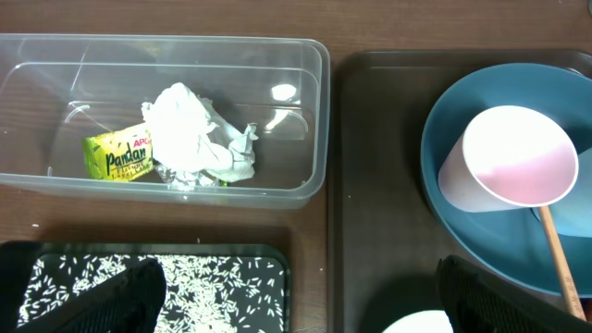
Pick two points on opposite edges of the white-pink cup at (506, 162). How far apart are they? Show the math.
Real size: about 7.6 cm
Endpoints: (501, 106), (511, 208)
Apparent size = sqrt((511 - 501)^2 + (208 - 106)^2) = 102 px
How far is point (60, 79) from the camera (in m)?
0.313
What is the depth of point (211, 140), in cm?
25.5
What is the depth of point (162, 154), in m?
0.267
